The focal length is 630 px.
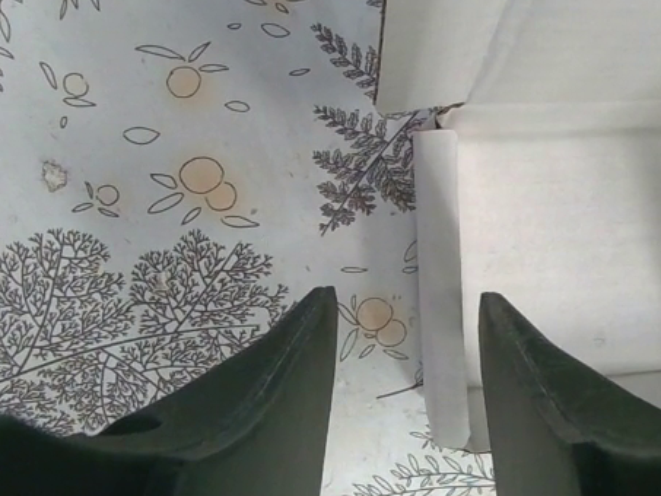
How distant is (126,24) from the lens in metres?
0.163

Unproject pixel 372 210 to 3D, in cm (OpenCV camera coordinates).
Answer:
(1.2, -1.0, 17.2)

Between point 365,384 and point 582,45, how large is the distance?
111mm

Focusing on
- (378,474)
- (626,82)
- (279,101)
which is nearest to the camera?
(626,82)

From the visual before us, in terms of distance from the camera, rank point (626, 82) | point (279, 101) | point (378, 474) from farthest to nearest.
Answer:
point (378, 474) > point (279, 101) > point (626, 82)

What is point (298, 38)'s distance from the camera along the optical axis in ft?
0.534

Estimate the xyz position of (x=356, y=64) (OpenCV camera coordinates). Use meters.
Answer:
(0.007, -0.048, 0.165)

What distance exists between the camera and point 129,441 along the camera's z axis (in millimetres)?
68

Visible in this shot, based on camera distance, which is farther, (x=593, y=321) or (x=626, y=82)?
(x=593, y=321)

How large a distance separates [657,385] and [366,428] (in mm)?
89

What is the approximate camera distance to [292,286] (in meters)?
0.176

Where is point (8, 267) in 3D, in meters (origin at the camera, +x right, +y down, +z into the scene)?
(-0.083, 0.005, 0.176)

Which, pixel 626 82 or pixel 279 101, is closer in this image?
pixel 626 82

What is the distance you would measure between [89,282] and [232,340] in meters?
0.040

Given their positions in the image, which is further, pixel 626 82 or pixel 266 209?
pixel 266 209

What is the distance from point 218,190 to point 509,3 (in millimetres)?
97

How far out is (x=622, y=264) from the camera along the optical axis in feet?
0.571

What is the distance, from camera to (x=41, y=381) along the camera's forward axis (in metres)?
0.183

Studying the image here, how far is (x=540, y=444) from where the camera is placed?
0.246 feet

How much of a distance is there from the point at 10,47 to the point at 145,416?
0.402 ft

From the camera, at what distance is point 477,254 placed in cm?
17.4

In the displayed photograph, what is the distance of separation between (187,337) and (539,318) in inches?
3.91

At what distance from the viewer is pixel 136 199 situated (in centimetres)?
17.2
